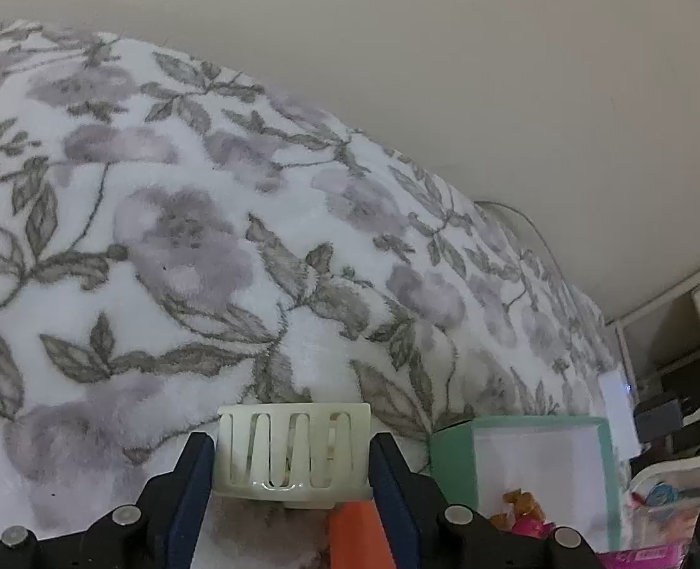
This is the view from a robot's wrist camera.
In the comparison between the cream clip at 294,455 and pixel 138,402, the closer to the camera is the cream clip at 294,455.
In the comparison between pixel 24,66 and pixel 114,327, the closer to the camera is pixel 114,327.
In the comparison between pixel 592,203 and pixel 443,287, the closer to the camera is pixel 443,287.
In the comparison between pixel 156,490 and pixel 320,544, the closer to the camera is pixel 156,490.
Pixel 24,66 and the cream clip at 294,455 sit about 12.2 inches from each other.
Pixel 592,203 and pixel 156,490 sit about 20.3 inches from each other.
